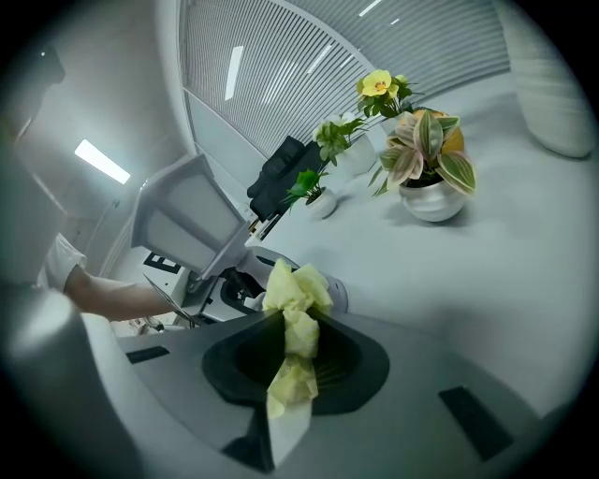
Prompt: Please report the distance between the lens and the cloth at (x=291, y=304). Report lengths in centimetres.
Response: 9.9 cm

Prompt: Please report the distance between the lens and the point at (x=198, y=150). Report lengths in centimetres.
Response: 202.7 cm

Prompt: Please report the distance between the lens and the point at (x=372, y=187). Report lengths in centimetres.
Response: 22.0 cm

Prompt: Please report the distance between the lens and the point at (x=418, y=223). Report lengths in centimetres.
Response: 11.6 cm

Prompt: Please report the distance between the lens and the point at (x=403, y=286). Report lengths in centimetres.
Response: 9.4 cm

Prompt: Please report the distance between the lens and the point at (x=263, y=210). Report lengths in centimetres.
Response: 150.2 cm

